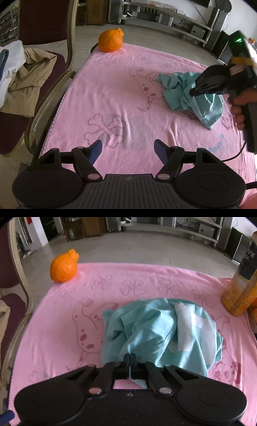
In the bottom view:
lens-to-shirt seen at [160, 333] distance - 0.146 meters
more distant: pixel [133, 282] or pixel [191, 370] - pixel [133, 282]
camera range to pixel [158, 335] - 0.146 meters
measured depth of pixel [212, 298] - 0.278 meters
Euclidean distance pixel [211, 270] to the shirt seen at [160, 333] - 1.376 meters
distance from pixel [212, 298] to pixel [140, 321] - 0.259 meters
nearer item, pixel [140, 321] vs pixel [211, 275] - pixel [140, 321]
